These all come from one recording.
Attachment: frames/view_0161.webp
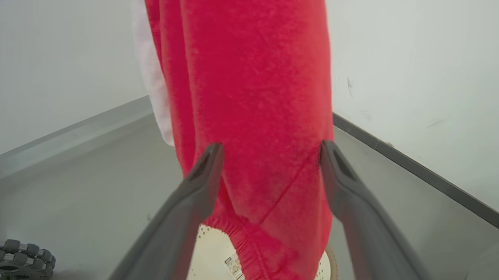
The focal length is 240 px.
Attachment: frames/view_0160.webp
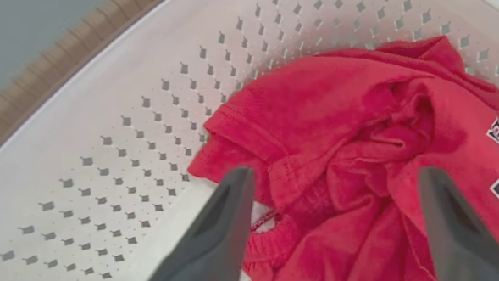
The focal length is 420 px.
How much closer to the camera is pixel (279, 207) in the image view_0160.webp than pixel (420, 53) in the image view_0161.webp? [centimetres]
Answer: 29.2 cm.
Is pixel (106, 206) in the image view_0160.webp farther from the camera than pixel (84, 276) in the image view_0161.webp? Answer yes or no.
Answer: No.
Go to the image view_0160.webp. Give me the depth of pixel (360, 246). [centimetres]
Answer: Approx. 23.4 cm.
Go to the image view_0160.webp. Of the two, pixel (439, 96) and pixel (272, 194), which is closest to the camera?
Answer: Pixel (439, 96).
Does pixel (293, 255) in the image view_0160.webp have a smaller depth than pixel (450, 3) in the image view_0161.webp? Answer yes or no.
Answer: Yes.
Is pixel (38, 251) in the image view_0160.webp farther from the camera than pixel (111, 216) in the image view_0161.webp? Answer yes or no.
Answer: No.
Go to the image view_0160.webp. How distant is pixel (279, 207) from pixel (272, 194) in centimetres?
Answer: Approx. 0.9 cm.
